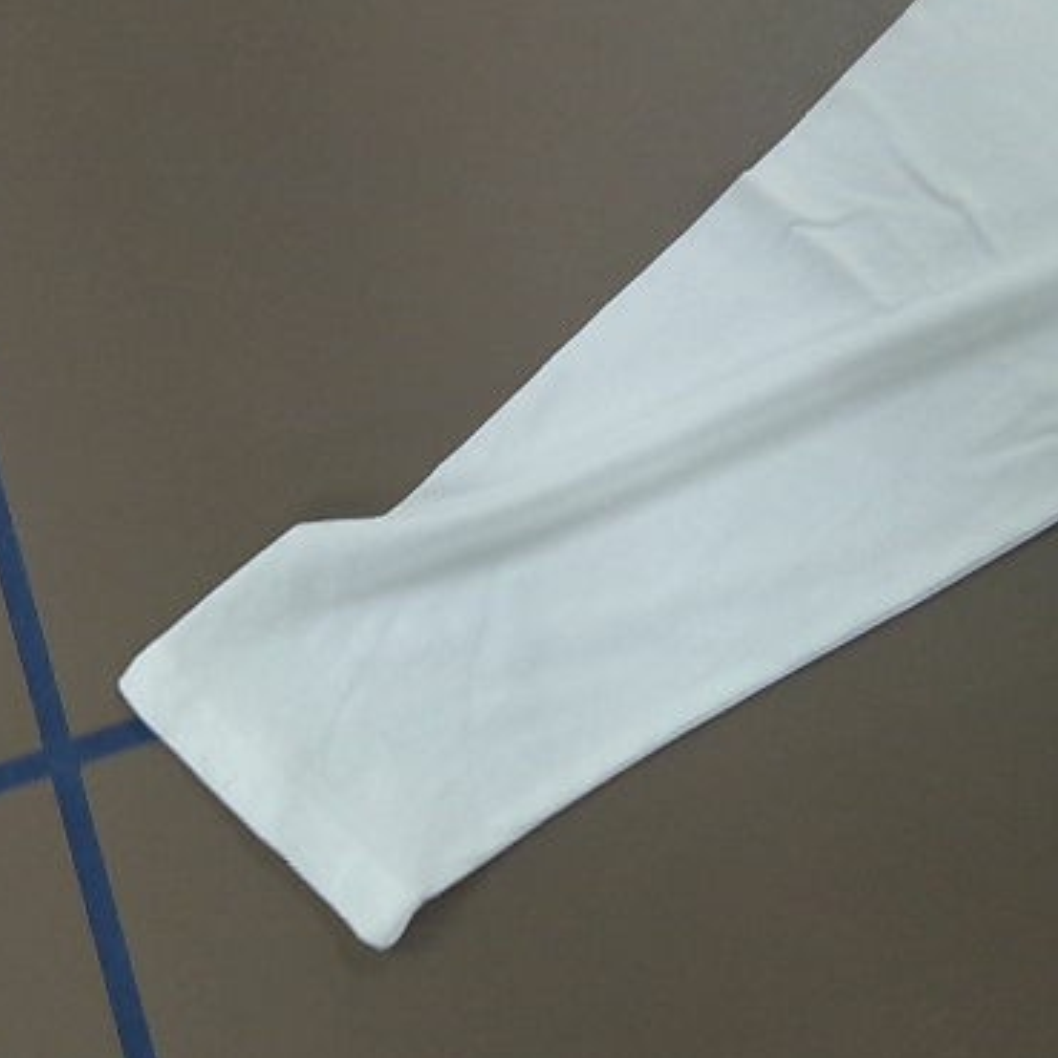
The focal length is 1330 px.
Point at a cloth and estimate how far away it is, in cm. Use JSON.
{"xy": [1036, 250], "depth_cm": 48.7}
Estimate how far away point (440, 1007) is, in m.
0.45
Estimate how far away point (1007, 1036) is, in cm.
43.6
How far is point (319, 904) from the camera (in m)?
0.45
